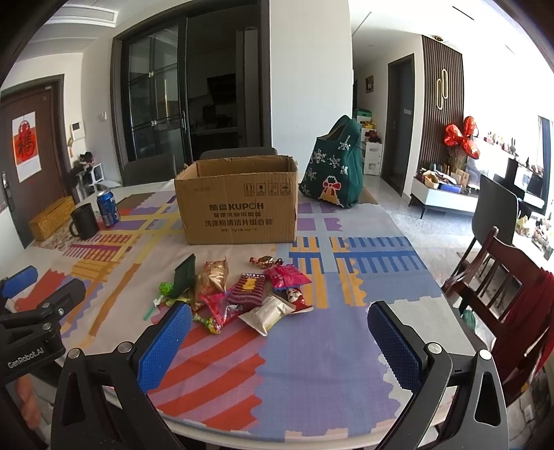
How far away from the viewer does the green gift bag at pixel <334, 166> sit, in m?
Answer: Approximately 0.522 meters.
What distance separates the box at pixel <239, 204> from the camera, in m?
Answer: The depth is 0.378 meters.
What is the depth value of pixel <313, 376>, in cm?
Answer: Its depth is about 20.6 centimeters.
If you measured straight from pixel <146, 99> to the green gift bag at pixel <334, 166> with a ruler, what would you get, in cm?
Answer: Looks like 193.6 centimeters.
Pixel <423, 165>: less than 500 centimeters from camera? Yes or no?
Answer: Yes.
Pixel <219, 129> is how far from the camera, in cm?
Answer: The depth is 300.4 centimeters.
